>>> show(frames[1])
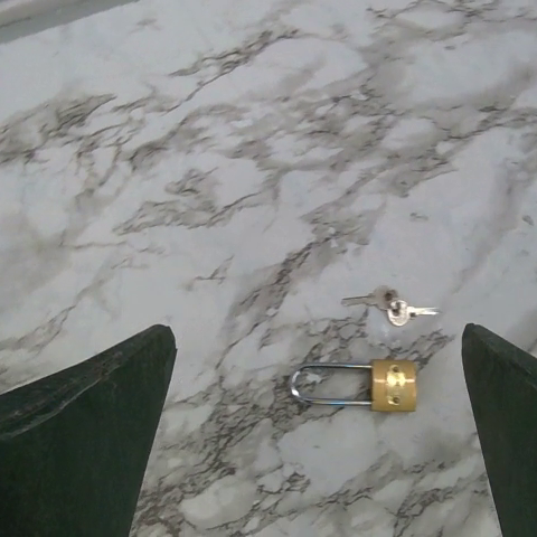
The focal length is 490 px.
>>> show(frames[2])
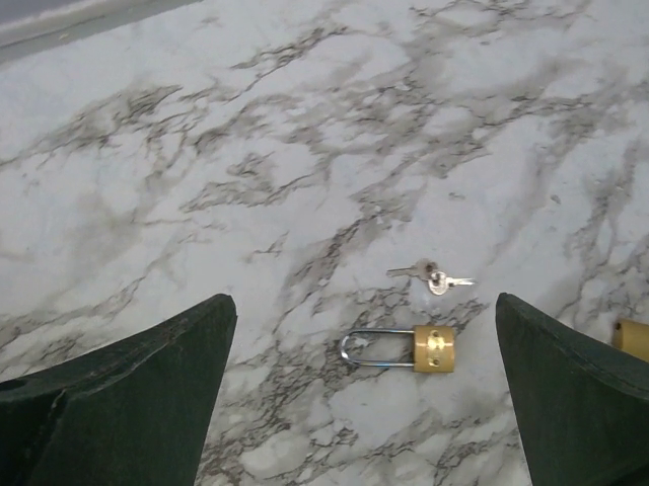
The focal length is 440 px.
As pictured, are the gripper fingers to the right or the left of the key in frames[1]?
left
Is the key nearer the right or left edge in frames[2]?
right
